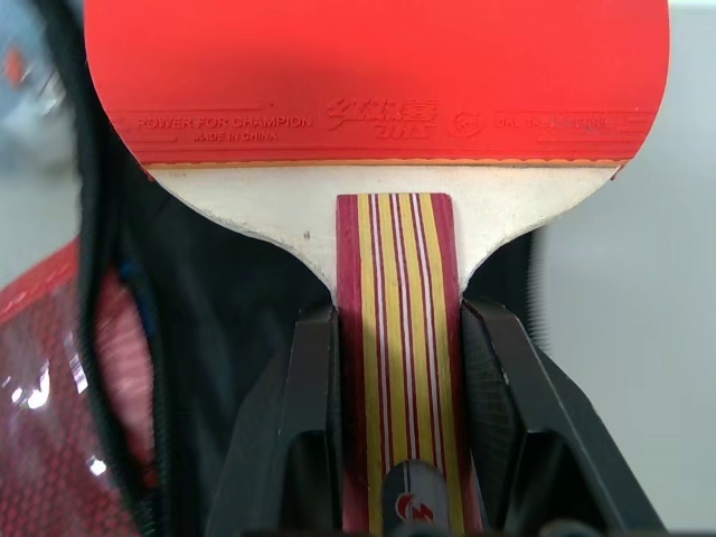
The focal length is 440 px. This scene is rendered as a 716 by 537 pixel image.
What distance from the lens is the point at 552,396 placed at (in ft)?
0.21

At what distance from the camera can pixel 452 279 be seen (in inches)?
3.54

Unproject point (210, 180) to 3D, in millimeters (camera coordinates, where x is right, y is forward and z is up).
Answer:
(-32, 101, 20)

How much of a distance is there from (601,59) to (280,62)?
0.252ft

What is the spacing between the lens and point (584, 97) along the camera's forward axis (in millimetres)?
107

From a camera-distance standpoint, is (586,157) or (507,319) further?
(586,157)

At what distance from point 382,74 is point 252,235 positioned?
47 mm

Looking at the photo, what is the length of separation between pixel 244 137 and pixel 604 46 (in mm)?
89

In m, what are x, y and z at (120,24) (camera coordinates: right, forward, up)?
(-0.051, 0.096, 0.053)

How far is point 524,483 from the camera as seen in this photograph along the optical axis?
0.06m

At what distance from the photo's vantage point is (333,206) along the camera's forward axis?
10.0cm

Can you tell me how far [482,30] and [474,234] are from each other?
4.8 centimetres

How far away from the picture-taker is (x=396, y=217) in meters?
0.10

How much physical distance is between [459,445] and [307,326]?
0.113 ft

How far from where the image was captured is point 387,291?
0.09 metres

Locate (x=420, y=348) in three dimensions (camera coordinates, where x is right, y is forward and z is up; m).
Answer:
(0.013, 0.083, -0.015)

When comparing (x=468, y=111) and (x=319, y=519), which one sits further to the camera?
(x=468, y=111)

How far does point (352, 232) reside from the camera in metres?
0.10

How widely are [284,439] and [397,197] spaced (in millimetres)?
58

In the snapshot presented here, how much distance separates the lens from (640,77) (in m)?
0.11
